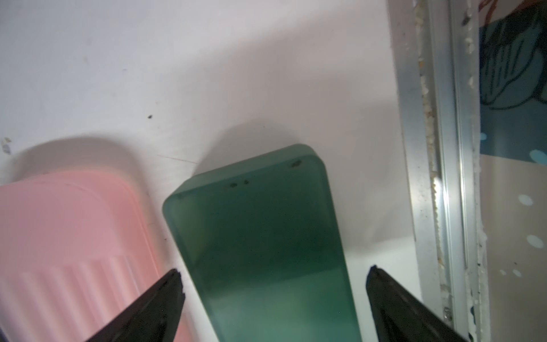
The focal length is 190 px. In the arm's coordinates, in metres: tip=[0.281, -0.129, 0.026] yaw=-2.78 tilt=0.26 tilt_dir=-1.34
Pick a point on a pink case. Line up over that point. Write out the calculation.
Pink case: at (68, 225)
Going straight down, the gripper lands at: (274, 257)
Gap right in the picture ≈ -0.101 m
Gap up in the picture ≈ 0.024 m
Picture right, in the arm's axes = (cos(yaw), sin(yaw)) = (cos(-2.78), sin(-2.78)) = (-0.935, -0.354)
Picture up, in the arm's axes = (-sin(yaw), cos(yaw)) = (0.354, -0.935)
Move = gap right × picture right + gap up × picture up = -0.101 × (-0.935, -0.354) + 0.024 × (0.354, -0.935) = (0.103, 0.013) m
New position = tip + move = (0.281, -0.129) + (0.103, 0.013) = (0.384, -0.116) m
Distance to move = √(0.103² + 0.013²) = 0.104 m
Lined up before the move (within 0.02 m)? 0.104 ≥ 0.02, so no
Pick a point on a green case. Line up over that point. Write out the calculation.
Green case: at (260, 236)
Going straight down, the gripper lands at: (274, 257)
Gap right in the picture ≈ -0.006 m
Gap up in the picture ≈ 0.027 m
Picture right, in the arm's axes = (cos(yaw), sin(yaw)) = (cos(-2.78), sin(-2.78)) = (-0.935, -0.354)
Picture up, in the arm's axes = (-sin(yaw), cos(yaw)) = (0.354, -0.935)
Move = gap right × picture right + gap up × picture up = -0.006 × (-0.935, -0.354) + 0.027 × (0.354, -0.935) = (0.015, -0.023) m
New position = tip + move = (0.281, -0.129) + (0.015, -0.023) = (0.296, -0.152) m
Distance to move = √(0.015² + (-0.023)²) = 0.027 m
Lined up before the move (within 0.02 m)? 0.027 ≥ 0.02, so no
